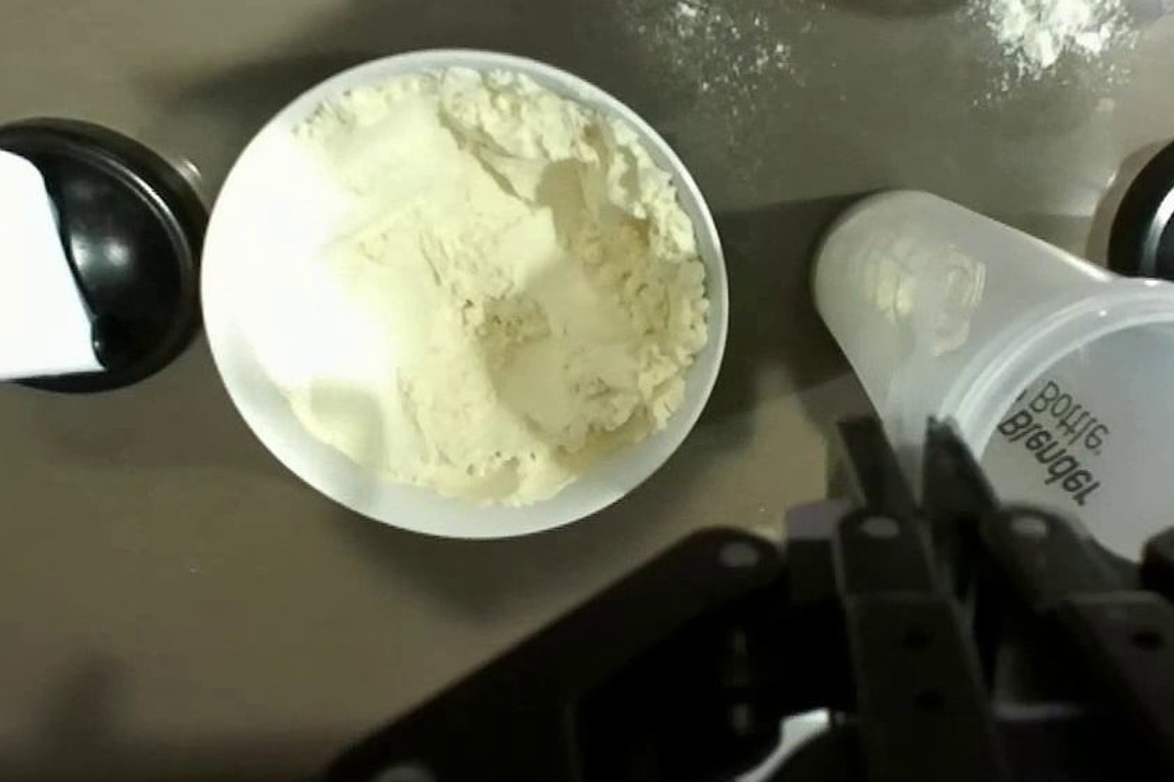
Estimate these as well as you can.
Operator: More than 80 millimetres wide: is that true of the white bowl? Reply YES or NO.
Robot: YES
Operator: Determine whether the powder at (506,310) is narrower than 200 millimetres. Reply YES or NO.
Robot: YES
